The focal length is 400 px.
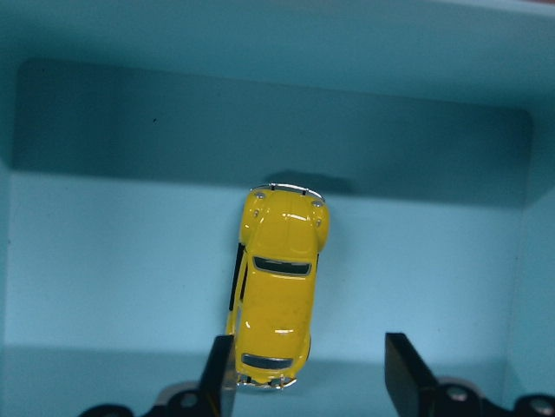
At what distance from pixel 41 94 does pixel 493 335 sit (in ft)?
0.989

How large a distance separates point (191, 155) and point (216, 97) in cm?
3.6

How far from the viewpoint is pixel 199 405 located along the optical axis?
0.112 m

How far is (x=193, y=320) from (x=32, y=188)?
116mm

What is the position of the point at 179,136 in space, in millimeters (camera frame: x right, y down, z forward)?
(-56, -40, 227)

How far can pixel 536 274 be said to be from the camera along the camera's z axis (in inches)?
9.24

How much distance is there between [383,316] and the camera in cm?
24.5

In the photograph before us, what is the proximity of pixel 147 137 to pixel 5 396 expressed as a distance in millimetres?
169

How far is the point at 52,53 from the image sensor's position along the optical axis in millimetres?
211

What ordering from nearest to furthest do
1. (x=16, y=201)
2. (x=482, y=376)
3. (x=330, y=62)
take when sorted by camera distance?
(x=330, y=62)
(x=16, y=201)
(x=482, y=376)

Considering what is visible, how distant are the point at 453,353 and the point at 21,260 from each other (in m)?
0.261

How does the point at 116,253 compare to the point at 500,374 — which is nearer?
the point at 116,253

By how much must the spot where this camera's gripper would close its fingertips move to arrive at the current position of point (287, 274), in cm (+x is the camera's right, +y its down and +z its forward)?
(-0.8, -2.5, 3.9)

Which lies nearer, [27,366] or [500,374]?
[27,366]

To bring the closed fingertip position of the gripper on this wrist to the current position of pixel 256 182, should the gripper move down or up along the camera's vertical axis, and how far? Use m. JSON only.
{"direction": "up", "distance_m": 0.072}

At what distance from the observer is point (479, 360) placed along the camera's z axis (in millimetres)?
252

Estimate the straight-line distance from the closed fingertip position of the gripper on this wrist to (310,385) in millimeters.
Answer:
98

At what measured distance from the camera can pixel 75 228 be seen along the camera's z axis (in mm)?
226

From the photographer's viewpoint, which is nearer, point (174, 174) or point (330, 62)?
point (330, 62)

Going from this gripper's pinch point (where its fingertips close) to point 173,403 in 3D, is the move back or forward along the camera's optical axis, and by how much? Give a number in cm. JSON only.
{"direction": "back", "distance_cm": 5.3}

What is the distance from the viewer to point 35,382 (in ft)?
0.754

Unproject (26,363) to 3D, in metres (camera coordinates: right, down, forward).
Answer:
(-0.144, 0.088, 0.229)

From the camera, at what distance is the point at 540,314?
229mm

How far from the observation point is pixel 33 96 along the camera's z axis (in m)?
0.219

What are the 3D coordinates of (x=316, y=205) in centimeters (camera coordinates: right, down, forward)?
(1.9, -0.2, 21.3)

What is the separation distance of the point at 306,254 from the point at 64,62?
0.167 meters

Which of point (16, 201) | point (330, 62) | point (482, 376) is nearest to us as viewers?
point (330, 62)
